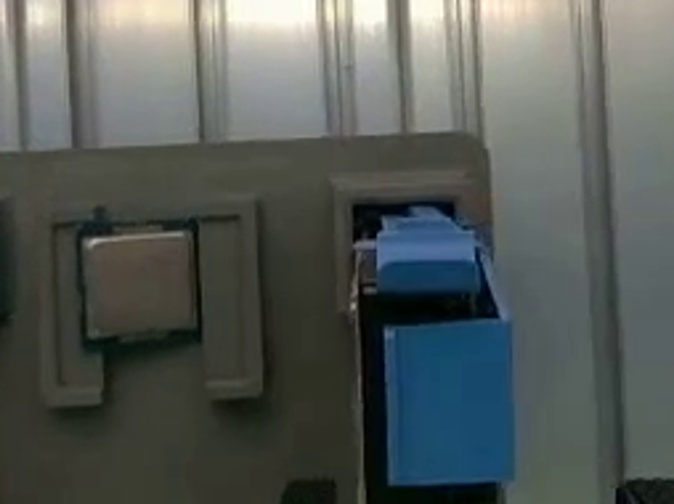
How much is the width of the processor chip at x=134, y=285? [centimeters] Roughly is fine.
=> about 3 cm
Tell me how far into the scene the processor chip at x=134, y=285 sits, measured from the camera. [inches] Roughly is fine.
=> about 12 in
